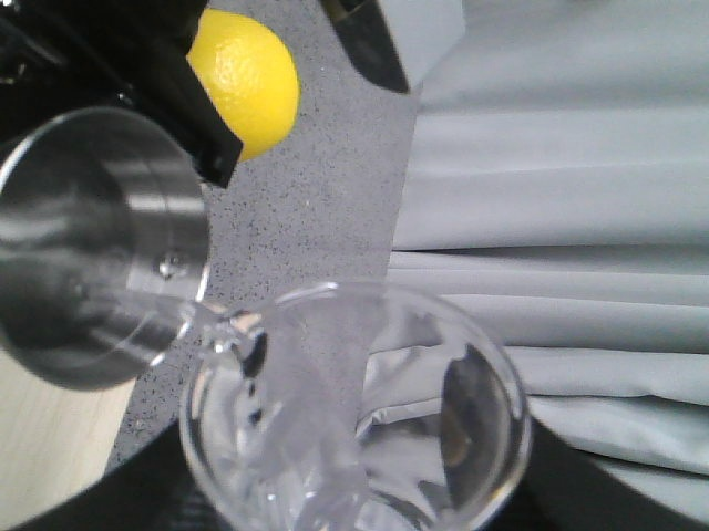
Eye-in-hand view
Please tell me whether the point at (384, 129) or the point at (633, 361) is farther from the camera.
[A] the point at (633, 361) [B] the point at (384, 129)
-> [B] the point at (384, 129)
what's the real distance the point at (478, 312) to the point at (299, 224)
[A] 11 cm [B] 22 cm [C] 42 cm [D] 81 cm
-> [B] 22 cm
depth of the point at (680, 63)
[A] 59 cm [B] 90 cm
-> [A] 59 cm
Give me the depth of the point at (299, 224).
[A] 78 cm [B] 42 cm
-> [B] 42 cm
